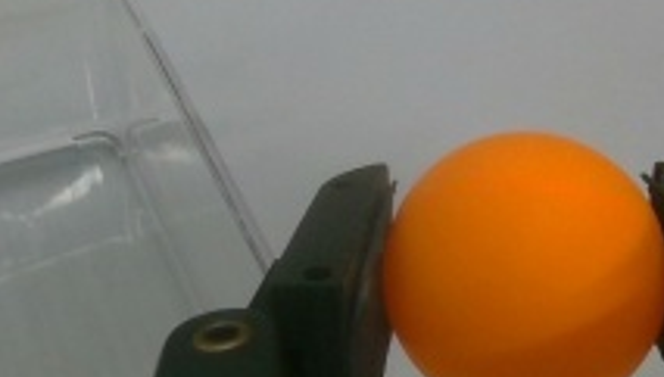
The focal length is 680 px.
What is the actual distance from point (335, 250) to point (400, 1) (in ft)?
0.79

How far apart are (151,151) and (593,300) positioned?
19.2 centimetres

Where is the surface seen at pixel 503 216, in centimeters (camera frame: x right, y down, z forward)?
(1.8, 0.3, 6.9)

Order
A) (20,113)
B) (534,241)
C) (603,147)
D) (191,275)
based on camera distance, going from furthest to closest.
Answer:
1. (603,147)
2. (20,113)
3. (191,275)
4. (534,241)

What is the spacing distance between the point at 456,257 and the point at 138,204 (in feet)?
0.56

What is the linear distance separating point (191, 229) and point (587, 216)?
170mm

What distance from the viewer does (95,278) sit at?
0.21 meters

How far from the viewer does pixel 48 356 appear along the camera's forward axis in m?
0.20

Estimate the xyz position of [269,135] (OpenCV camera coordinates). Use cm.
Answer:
(-2.1, -1.9, 24.8)

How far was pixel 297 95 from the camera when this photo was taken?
260 millimetres

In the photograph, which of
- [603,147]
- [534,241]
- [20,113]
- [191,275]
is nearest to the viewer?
[534,241]

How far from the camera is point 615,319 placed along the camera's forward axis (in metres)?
0.07

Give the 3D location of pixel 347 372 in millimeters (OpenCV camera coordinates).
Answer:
(2, 20, 73)

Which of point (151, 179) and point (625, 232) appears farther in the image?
point (151, 179)

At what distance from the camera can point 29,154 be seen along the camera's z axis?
231 millimetres

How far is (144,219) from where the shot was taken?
22.3 cm

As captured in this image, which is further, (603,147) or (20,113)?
(603,147)

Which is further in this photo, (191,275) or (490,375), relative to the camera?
(191,275)

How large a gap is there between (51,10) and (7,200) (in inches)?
2.41

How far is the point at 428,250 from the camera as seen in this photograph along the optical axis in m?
0.08

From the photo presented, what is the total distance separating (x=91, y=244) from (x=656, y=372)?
0.18 metres

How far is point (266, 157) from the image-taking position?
24.2 centimetres

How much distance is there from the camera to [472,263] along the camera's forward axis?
70mm
